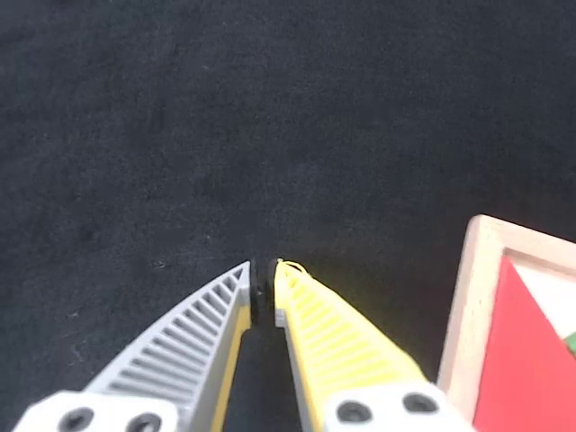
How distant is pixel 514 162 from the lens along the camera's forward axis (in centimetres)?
16.7

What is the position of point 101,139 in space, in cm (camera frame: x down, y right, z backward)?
(-2.8, -7.0, -16.3)

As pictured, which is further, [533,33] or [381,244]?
[533,33]

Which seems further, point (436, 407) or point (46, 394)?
point (46, 394)

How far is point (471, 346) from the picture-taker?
0.465 feet

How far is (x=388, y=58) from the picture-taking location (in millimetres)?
177

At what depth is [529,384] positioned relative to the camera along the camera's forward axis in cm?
13.9

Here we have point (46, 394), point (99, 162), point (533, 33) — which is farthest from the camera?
point (533, 33)

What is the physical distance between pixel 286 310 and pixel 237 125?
0.083 m

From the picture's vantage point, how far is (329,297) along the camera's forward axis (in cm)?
11.2

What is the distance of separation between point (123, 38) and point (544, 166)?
0.598 feet

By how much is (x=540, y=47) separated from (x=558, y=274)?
100mm

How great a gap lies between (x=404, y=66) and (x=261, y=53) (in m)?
0.061

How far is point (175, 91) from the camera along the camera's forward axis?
0.169 meters

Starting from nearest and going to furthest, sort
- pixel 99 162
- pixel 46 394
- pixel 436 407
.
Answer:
pixel 436 407, pixel 46 394, pixel 99 162

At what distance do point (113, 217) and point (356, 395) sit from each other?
0.380 feet

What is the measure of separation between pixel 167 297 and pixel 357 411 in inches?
3.64

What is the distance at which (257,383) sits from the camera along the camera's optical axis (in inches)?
5.62

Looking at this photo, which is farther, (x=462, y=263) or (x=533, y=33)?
(x=533, y=33)

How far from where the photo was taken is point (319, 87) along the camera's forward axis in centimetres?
17.2

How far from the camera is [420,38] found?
0.589ft

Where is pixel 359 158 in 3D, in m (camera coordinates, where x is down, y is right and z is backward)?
(-0.021, 0.033, -0.165)

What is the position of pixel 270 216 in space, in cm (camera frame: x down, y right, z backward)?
(0.2, -0.3, -15.8)
